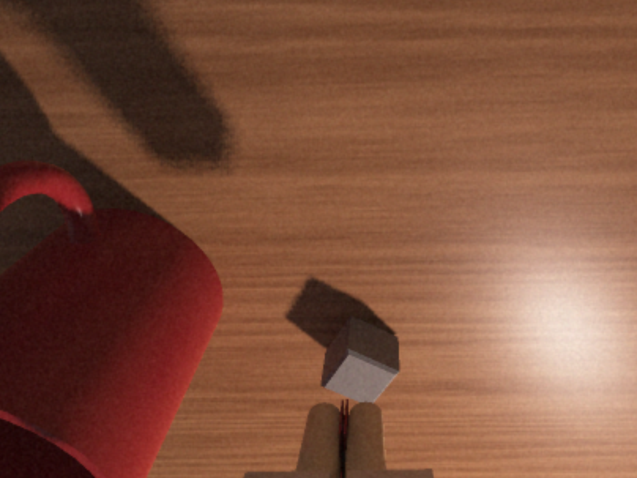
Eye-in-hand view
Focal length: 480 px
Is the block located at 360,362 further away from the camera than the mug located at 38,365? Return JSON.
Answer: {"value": true}
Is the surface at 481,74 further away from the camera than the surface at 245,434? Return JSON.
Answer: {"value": false}
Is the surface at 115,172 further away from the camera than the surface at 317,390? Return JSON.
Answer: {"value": false}
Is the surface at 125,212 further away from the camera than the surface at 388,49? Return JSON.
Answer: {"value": true}
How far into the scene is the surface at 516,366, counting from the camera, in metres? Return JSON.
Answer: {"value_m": 0.224}
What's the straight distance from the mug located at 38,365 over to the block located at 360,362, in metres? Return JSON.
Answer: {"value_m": 0.114}
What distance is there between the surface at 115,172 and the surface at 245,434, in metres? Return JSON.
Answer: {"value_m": 0.156}
